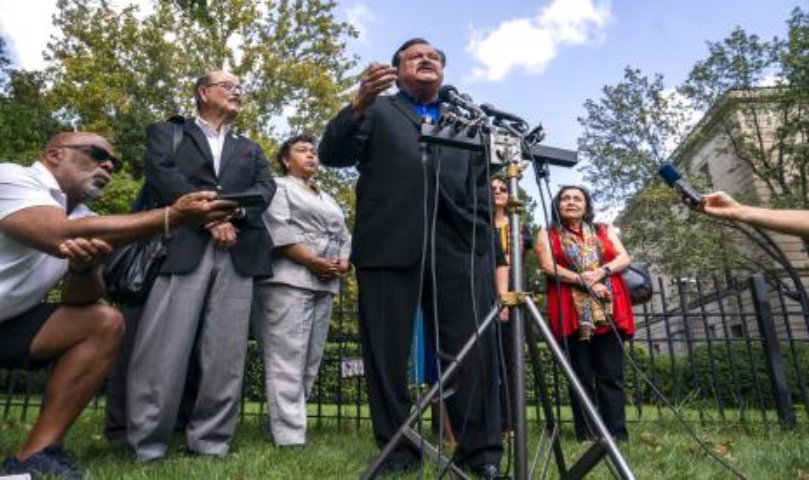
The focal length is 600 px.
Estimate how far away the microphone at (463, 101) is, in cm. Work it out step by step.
Edge pixels: (438, 94), (481, 112)
True size across the view: about 18.7 cm
Apparent size = sqrt((481 - 438)^2 + (112 - 94)^2) = 47 px
Depth = focal length * true size / apparent size = 600 * 18.7 / 47 = 238.7 cm
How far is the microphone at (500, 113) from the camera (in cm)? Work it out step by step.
Edge pixels: (481, 104), (526, 123)
True size across the view: about 19.1 cm
Apparent size = sqrt((526 - 481)^2 + (123 - 104)^2) = 49 px
Depth = focal length * true size / apparent size = 600 * 19.1 / 49 = 233.9 cm
